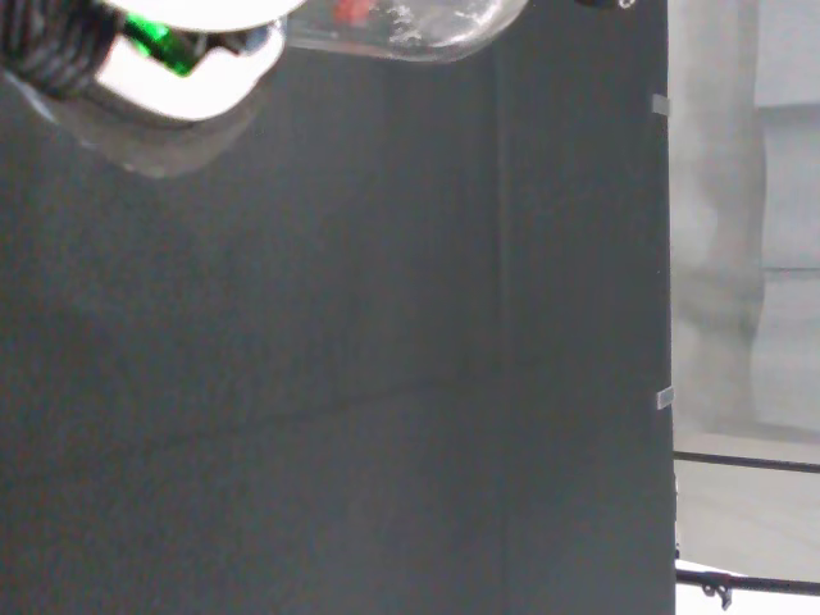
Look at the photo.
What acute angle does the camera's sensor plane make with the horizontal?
about 51°
